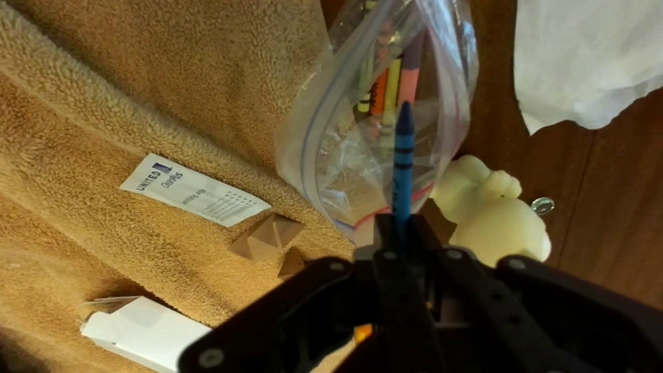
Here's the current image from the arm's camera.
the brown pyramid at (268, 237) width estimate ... 2.7 cm.
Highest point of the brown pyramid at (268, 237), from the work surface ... 3.9 cm.
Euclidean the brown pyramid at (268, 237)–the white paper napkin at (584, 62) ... 23.2 cm.
